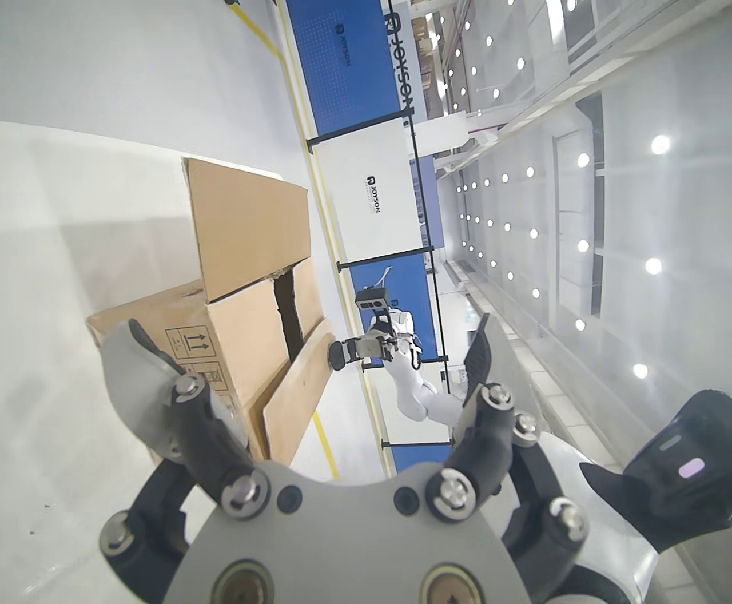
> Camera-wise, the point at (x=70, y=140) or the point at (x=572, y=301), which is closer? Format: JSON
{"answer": "point at (x=70, y=140)"}
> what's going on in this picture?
a sideways view past a gripper's fingers shows a cardboard box with its flaps up, another robot arm, and blue and white panels in a big bright indoor space.
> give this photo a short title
robot gripper beside a cardboard box
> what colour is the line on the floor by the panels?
the line on the floor is yellow.
